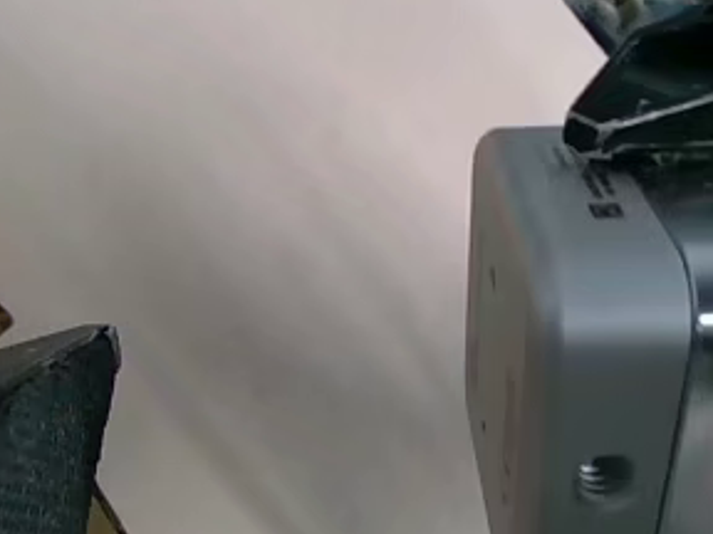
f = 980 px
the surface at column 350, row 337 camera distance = 0.314 m
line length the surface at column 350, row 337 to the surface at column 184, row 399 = 0.074 m
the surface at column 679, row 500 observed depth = 0.094 m
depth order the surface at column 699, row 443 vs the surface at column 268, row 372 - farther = the surface at column 268, row 372
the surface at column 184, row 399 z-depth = 0.255 m
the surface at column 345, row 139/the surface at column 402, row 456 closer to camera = the surface at column 402, row 456
